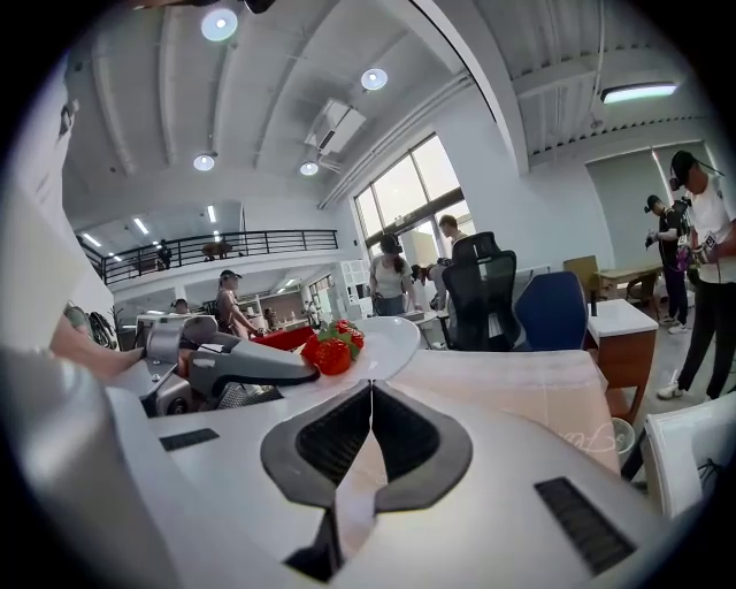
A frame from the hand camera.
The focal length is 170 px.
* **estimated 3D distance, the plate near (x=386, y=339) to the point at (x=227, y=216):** 6.72 meters
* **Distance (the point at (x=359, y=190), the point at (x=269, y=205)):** 3.07 meters
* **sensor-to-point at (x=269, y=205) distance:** 4.91 meters
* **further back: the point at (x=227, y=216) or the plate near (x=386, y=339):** the point at (x=227, y=216)
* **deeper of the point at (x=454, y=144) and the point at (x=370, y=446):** the point at (x=454, y=144)
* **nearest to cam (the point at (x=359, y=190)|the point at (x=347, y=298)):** the point at (x=347, y=298)
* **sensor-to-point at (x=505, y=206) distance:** 2.48 meters
